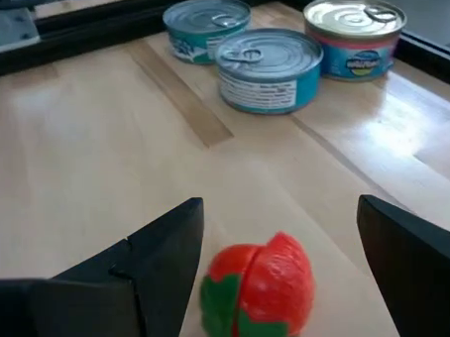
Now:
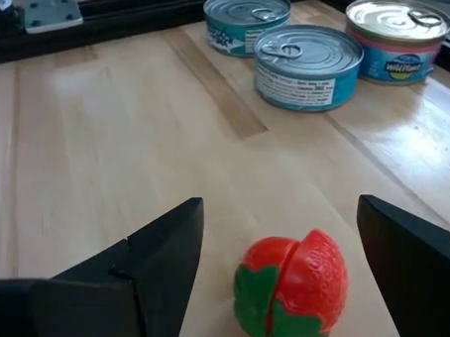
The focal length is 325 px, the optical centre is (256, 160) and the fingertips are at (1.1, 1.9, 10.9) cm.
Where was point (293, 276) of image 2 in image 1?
[256, 283]
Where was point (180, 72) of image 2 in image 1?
[144, 84]
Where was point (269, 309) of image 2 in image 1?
[234, 319]
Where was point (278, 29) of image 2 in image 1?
[238, 34]
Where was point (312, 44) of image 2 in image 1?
[273, 47]
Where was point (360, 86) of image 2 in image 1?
[323, 85]
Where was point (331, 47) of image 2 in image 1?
[291, 48]
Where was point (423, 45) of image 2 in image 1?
[381, 40]
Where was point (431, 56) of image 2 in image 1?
[389, 50]
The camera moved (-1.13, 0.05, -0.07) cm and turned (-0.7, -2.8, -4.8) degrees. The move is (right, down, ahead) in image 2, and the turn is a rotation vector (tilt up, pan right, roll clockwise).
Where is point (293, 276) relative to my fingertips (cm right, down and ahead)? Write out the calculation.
In image 1: (256, 283)
Lens distortion: small
Corrected for the turn = (256, 283) rotated by (0.7, 2.8, 4.8) degrees = (262, 279)
Parallax in x = 262 - 293 = -31 px
Pixels from centre = 262 - 256 = 6 px
Depth = (focal length · move right - pixels from centre · move ahead) / parallax = (325 · (-1.13) - 6 · (-0.07)) / (-31) = (-367.25 - (-0.42)) / (-31) = -366.83 / (-31) = 11.8 cm
Right of the camera = (x - centre x) · depth / focal length = (293 - 256) · 11.8 / 325 = 1.3 cm
Down from the camera = (y - centre y) · depth / focal length = (276 - 160) · 11.8 / 325 = 4.2 cm
From the fingertips = (right, down, depth) - fingertips = (1.3, 4.2, 11.8) - (1.1, 1.9, 10.9) = (0.2, 2.3, 0.9) cm
Would closing now pinch that exact spot? no
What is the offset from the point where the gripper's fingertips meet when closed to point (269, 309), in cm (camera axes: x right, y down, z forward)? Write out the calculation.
In image 1: (234, 319)
Lens distortion: small
Corrected for the turn = (234, 319) rotated by (0.7, 2.8, 4.8) degrees = (237, 312)
Parallax in x = 237 - 269 = -32 px
Pixels from centre = 237 - 256 = -19 px
Depth = (focal length · move right - pixels from centre · move ahead) / parallax = (325 · (-1.13) - (-19) · (-0.07)) / (-32) = (-367.25 - 1.33) / (-32) = -368.58 / (-32) = 11.5 cm
Right of the camera = (x - centre x) · depth / focal length = (269 - 256) · 11.5 / 325 = 0.5 cm
Down from the camera = (y - centre y) · depth / focal length = (309 - 160) · 11.5 / 325 = 5.3 cm
From the fingertips = (right, down, depth) - fingertips = (0.5, 5.3, 11.5) - (1.1, 1.9, 10.9) = (-0.6, 3.4, 0.6) cm
Would closing now pinch that exact spot? no
